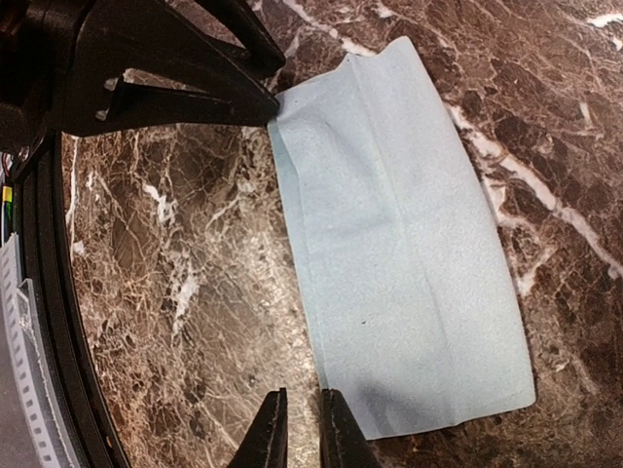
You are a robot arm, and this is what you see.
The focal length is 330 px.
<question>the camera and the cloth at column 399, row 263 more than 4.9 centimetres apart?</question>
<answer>Yes.</answer>
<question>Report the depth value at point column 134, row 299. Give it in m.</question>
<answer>Looks like 0.144 metres.</answer>
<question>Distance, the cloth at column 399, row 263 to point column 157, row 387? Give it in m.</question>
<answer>Looks like 0.118 metres.</answer>
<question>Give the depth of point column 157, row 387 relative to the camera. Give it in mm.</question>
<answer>Around 132 millimetres.</answer>
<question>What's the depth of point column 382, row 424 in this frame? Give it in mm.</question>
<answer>Estimated at 95 millimetres.</answer>
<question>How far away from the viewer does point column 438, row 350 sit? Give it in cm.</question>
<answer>Approximately 9.3 centimetres.</answer>
